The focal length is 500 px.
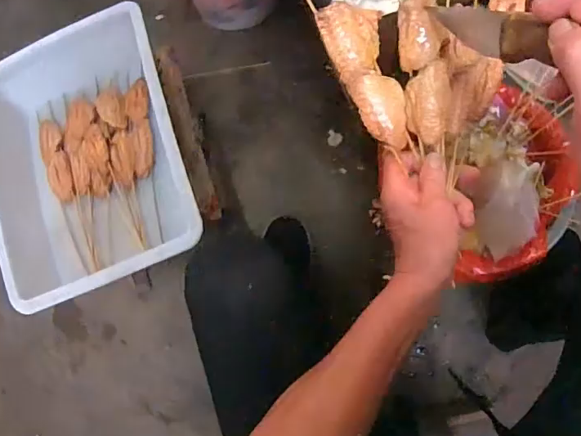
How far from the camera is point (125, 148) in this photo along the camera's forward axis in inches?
26.09

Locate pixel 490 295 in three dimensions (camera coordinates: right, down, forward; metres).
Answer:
(0.331, 0.139, 0.796)

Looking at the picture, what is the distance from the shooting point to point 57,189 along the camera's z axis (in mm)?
660

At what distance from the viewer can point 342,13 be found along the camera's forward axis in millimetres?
404

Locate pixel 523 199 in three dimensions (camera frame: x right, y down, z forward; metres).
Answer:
(0.308, -0.020, 0.616)

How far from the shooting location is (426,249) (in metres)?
0.390

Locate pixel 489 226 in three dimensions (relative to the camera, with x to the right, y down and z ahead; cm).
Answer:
(25.3, 1.5, 60.9)

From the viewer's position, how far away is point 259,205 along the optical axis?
0.887 metres

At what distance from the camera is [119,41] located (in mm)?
671

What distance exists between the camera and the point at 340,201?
2.857 ft

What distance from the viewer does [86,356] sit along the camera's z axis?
84.2 cm

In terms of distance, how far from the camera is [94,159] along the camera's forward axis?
65.3cm
